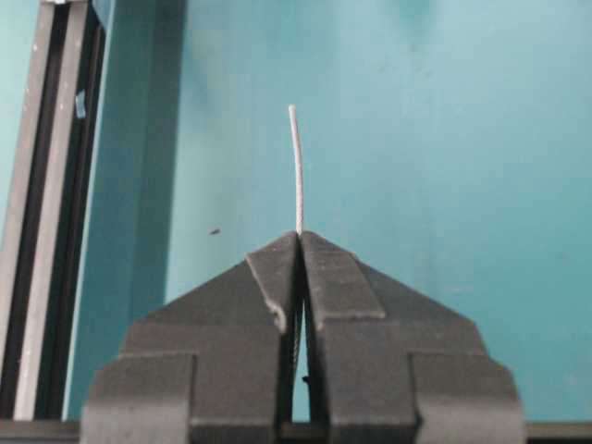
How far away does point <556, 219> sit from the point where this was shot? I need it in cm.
Around 23.5 cm.
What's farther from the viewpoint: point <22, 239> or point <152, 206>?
Point <152, 206>.
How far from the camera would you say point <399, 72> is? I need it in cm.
Around 25.8 cm.
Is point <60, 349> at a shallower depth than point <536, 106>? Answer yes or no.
Yes.
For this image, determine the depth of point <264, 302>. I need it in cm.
Around 10.5 cm.
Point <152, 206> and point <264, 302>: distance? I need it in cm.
Around 15.1 cm.
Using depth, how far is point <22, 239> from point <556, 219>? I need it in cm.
Around 19.9 cm.
